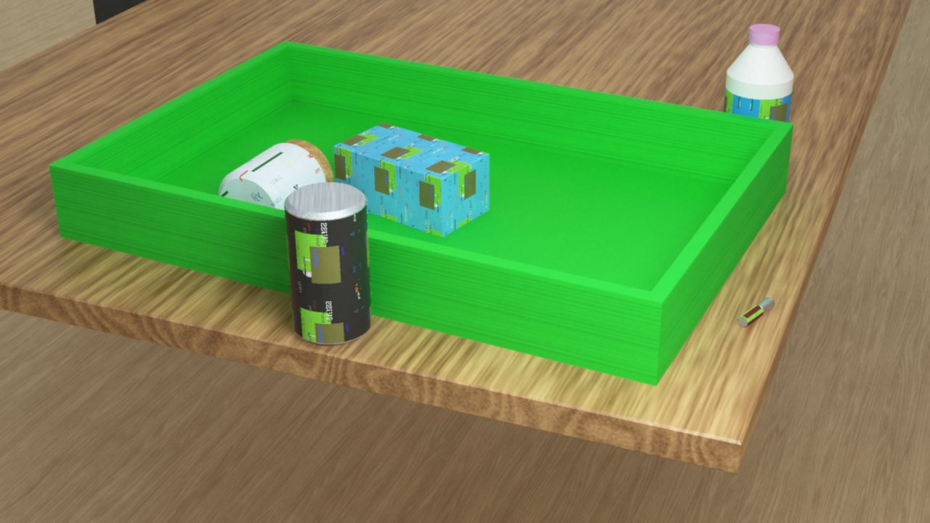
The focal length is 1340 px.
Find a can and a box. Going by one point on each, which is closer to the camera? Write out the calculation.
Can: pixel (328, 263), depth ≈ 106.1 cm
Box: pixel (415, 178), depth ≈ 125.8 cm
Compare the depths: 106.1 < 125.8
Closer: can
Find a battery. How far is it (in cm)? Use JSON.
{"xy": [755, 311], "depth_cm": 112.8}
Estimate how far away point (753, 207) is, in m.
1.237
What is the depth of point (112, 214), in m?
1.237
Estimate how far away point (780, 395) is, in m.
2.167
